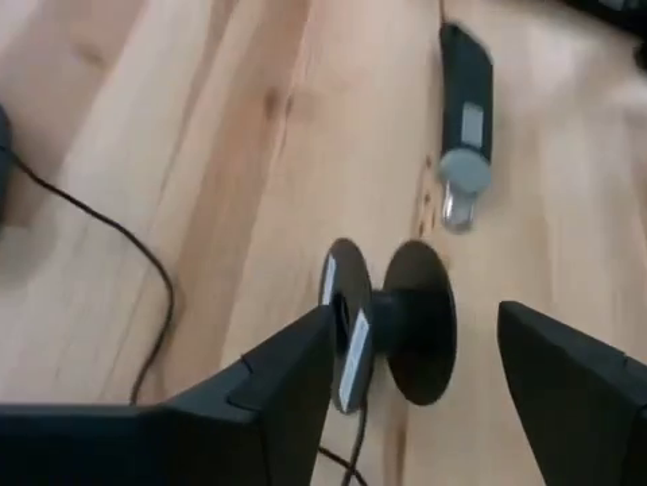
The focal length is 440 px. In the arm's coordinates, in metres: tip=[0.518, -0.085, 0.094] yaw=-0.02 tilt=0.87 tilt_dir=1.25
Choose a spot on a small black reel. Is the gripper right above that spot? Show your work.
Small black reel: pixel (392, 324)
Where the gripper would land: (354, 365)
Offset right in the image ≈ 0.017 m
Offset up in the image ≈ 0.018 m
Image right, in the arm's axes = (cos(yaw), sin(yaw)) = (cos(-0.02), sin(-0.02)) = (1.000, -0.020)
Image up, in the arm's axes = (-sin(yaw), cos(yaw)) = (0.020, 1.000)
Move = offset right * image right + offset up * image up = 0.017 * (1.000, -0.020) + 0.018 * (0.020, 1.000) = (0.017, 0.018) m
Goal = tip + move = (0.518, -0.085) + (0.017, 0.018) = (0.535, -0.067) m
Distance to move = sqrt(0.017^2 + 0.018^2) = 0.025 m
Lined up (within 0.02 m)? 0.025 >= 0.02, so no
